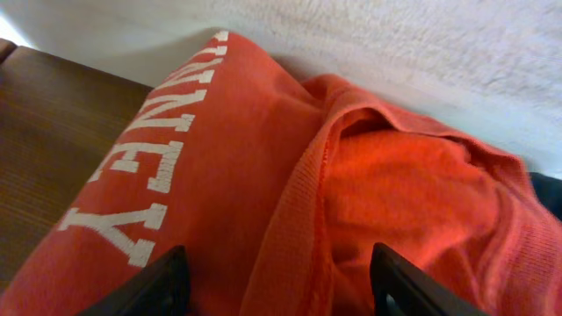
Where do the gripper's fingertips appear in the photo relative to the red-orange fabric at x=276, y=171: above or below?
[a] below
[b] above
a
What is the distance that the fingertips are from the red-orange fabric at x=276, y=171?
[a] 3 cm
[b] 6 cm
a
